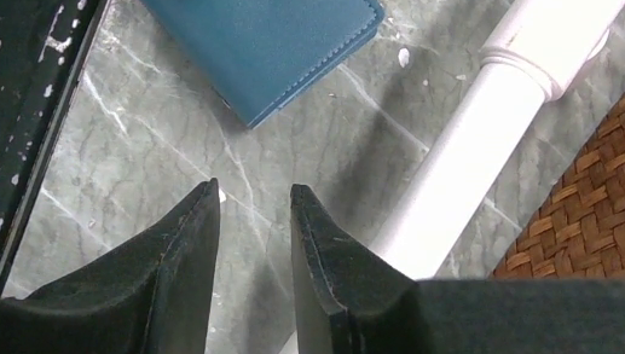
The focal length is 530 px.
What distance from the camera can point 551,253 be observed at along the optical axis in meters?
0.224

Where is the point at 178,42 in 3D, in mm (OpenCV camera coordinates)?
(-56, -55, 210)

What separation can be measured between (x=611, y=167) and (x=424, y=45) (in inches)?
3.65

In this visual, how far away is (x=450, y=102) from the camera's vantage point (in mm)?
246

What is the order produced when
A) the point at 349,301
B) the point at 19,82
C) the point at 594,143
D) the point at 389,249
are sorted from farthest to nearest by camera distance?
the point at 594,143 > the point at 19,82 > the point at 389,249 > the point at 349,301

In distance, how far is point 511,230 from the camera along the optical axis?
0.834ft

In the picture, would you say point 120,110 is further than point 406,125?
No

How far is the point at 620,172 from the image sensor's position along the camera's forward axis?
220 millimetres

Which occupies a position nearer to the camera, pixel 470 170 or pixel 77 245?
pixel 470 170

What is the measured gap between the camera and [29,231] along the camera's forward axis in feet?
0.723

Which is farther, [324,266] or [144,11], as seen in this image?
[144,11]

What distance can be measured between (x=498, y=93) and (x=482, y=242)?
0.285ft

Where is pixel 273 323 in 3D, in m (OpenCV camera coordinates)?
(-0.018, 0.065, 0.239)

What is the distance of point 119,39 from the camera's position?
222 millimetres

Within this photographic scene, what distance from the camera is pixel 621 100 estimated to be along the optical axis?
9.94 inches

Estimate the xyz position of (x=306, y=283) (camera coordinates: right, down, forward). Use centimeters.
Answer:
(-0.1, 1.7, 8.7)

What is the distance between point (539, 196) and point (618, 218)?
5.1 centimetres

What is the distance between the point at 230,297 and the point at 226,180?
52mm

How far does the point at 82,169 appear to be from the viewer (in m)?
0.222

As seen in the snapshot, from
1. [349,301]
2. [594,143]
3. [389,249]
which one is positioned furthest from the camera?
[594,143]

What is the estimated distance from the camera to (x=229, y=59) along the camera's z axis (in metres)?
0.204

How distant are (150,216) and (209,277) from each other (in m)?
0.106

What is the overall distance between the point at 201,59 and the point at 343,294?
155 mm
